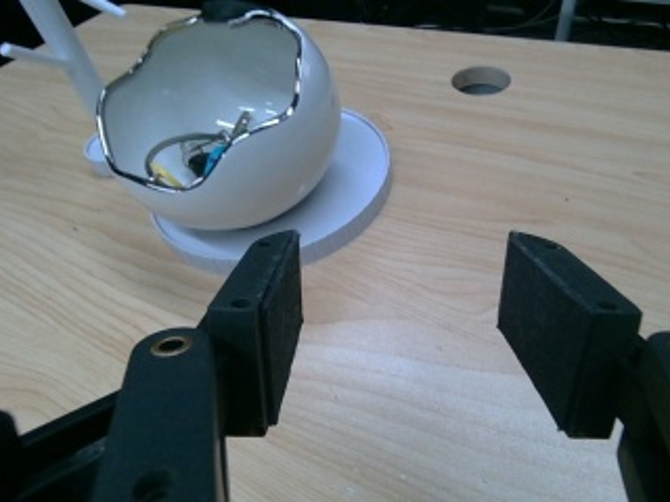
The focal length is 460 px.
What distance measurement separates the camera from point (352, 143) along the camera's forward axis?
32.7 cm

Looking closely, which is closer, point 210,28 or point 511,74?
point 210,28

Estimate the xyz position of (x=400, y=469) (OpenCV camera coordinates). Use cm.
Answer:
(2.8, 9.3, 19.1)

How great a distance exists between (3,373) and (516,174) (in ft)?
1.078

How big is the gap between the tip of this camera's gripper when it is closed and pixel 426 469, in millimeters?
118

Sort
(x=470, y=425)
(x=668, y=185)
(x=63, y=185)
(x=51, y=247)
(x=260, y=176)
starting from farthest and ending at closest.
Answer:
(x=63, y=185) → (x=51, y=247) → (x=668, y=185) → (x=260, y=176) → (x=470, y=425)

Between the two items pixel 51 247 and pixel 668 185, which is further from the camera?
pixel 51 247

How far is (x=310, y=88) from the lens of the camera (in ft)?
0.755

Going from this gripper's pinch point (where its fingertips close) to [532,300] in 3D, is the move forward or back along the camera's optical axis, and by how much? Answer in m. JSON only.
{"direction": "back", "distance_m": 0.025}

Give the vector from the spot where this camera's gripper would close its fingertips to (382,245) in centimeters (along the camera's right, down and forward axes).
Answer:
(1.2, -1.0, 16.4)

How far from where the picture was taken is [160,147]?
285 millimetres

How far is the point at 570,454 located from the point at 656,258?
0.412ft

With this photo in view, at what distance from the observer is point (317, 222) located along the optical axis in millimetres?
278

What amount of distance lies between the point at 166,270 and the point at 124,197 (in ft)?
0.310

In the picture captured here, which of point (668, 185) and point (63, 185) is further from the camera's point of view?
point (63, 185)

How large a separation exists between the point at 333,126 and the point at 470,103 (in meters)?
0.162

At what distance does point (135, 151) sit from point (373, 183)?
143 mm

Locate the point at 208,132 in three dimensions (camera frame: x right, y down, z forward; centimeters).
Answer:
(-8.5, -8.0, 31.2)

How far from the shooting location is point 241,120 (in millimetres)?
321

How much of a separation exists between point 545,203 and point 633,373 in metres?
0.231

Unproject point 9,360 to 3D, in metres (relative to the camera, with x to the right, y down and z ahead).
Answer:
(-0.183, 0.062, 0.267)

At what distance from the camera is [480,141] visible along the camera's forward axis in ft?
1.075

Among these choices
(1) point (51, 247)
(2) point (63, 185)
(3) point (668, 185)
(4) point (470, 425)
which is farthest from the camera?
(2) point (63, 185)

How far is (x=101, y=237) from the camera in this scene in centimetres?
32.5

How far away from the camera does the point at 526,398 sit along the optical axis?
0.659 ft

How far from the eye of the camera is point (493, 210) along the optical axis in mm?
281

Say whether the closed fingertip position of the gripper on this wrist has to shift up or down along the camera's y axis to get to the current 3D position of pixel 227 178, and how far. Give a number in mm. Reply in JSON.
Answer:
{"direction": "up", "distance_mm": 41}
